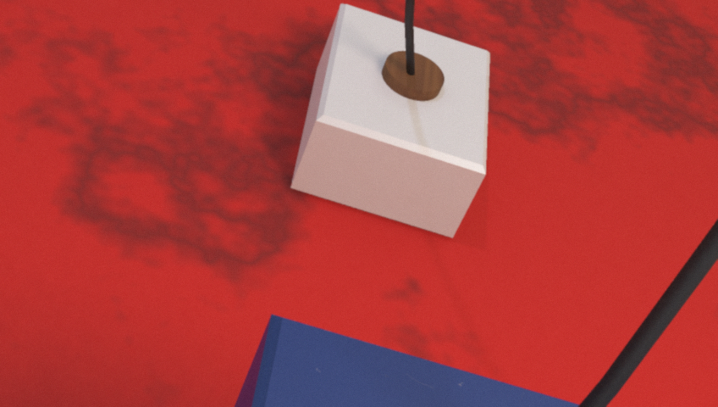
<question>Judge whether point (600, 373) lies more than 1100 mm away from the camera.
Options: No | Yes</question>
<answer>No</answer>
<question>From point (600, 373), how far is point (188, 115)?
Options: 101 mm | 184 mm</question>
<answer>184 mm</answer>
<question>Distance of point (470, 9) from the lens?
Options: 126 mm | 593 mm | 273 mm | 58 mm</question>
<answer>593 mm</answer>
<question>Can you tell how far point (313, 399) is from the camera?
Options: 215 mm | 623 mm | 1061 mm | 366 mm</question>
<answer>215 mm</answer>
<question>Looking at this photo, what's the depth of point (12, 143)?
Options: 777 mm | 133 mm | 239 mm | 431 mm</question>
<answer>431 mm</answer>
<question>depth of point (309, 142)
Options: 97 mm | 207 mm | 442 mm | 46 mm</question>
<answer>442 mm</answer>
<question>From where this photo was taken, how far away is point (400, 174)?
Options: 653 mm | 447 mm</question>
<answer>447 mm</answer>
